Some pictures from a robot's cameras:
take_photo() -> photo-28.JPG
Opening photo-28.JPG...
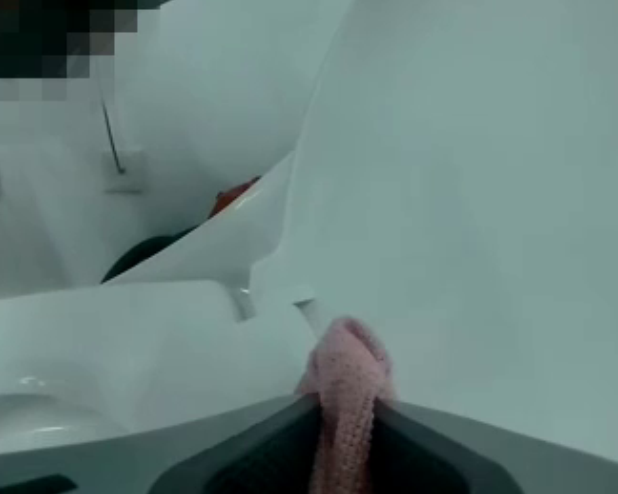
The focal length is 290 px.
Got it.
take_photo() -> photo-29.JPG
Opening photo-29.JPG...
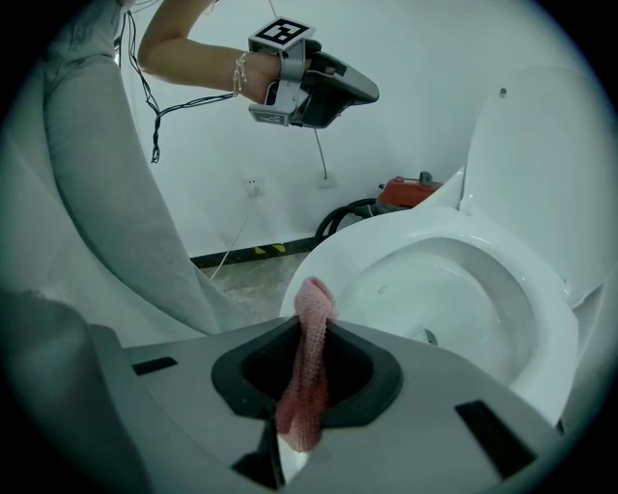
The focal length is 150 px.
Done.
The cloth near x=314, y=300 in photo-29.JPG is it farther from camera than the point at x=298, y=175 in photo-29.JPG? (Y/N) N
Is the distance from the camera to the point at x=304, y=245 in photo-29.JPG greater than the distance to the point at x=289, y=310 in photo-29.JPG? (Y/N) Y
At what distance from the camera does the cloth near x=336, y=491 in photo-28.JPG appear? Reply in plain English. The cloth near x=336, y=491 in photo-28.JPG sits about 8.2 cm away.
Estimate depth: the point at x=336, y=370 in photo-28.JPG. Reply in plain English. Approximately 10.3 cm.
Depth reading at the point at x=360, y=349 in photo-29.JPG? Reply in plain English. 6.1 cm, roughly.
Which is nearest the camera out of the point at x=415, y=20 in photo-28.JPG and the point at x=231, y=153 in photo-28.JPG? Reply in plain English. It looks like the point at x=415, y=20 in photo-28.JPG is nearer.
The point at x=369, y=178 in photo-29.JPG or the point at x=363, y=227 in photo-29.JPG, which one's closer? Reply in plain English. That would be the point at x=363, y=227 in photo-29.JPG.
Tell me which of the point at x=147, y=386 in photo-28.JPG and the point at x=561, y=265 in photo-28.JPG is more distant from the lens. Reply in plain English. That would be the point at x=147, y=386 in photo-28.JPG.
